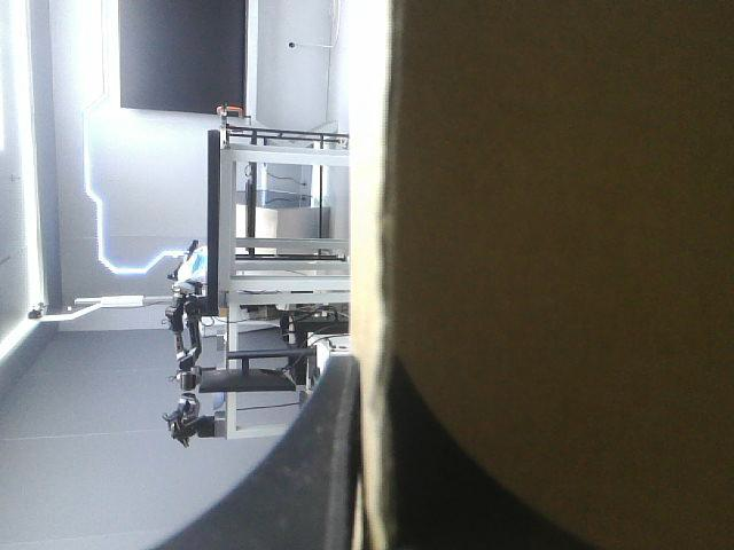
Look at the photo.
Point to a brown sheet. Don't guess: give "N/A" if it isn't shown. (x=551, y=229)
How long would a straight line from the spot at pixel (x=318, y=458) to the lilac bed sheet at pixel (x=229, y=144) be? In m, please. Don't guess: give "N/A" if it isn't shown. N/A
